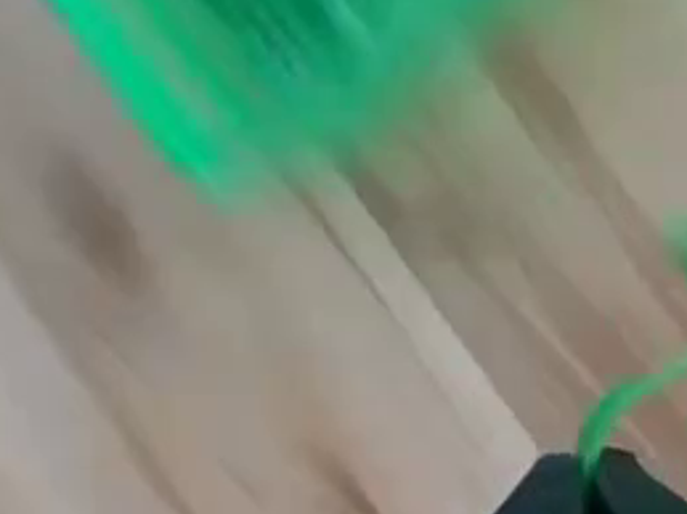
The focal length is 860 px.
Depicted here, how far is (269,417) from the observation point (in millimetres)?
229

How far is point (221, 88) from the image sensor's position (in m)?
0.21

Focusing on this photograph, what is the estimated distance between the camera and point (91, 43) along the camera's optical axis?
7.29 inches

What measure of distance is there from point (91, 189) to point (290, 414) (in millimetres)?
84

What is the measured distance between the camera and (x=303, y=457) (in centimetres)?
22.5

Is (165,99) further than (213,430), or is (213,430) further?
(213,430)

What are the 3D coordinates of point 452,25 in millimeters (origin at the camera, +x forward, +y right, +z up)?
(212, 27, 56)

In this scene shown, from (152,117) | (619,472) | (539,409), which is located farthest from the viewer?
(539,409)

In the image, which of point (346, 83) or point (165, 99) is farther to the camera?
point (346, 83)

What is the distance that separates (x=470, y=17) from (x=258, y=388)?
0.354 ft

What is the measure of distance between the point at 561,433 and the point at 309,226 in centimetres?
8.3

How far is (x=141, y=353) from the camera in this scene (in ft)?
0.81

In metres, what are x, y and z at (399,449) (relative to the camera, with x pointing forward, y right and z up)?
(0.214, 0.014, -0.048)

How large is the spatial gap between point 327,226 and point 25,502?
4.75 inches

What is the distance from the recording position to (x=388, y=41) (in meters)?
0.22

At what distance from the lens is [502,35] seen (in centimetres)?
20.9

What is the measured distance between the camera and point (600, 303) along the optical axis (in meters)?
0.20

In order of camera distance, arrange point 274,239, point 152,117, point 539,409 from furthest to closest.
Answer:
point 274,239
point 539,409
point 152,117

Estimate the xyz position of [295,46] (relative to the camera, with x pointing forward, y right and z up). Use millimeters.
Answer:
(226, -10, 52)

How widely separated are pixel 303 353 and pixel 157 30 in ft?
0.27

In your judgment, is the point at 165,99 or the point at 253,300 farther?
the point at 253,300

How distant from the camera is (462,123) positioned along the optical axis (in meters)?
0.21

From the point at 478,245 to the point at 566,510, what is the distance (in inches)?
5.21
